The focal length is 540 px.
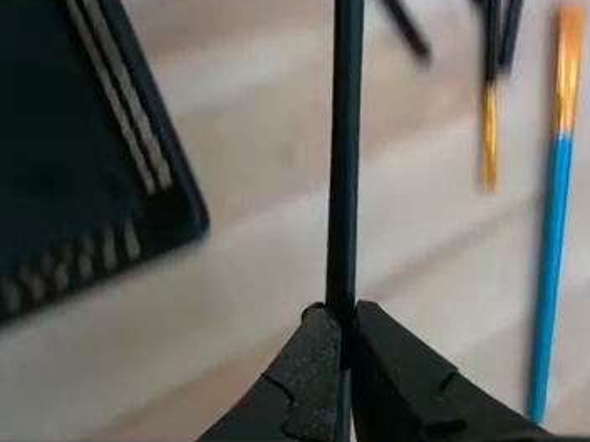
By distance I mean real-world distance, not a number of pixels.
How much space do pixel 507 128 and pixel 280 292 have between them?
117 mm

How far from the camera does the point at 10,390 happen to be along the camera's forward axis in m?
0.18

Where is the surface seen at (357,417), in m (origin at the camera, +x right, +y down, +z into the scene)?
(0.010, 0.031, 0.086)

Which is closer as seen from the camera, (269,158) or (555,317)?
(269,158)

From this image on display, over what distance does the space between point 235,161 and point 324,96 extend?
43 mm

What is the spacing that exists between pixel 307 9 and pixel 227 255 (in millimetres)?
97

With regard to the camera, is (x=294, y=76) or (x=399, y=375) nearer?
(x=399, y=375)

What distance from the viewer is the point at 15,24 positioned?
0.584 ft

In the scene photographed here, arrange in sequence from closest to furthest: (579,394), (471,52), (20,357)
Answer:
(20,357) → (471,52) → (579,394)

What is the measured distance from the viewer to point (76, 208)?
0.607 ft

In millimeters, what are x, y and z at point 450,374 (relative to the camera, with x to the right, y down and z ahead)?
(21, 21, 75)

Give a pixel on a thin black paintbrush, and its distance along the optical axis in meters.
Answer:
(344, 126), 0.103 meters

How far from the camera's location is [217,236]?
0.20 metres

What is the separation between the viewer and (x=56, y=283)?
148 millimetres

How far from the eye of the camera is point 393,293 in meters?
0.22

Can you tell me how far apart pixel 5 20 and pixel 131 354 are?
121 millimetres

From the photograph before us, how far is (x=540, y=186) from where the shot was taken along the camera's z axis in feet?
0.77

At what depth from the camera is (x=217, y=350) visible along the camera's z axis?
7.93 inches
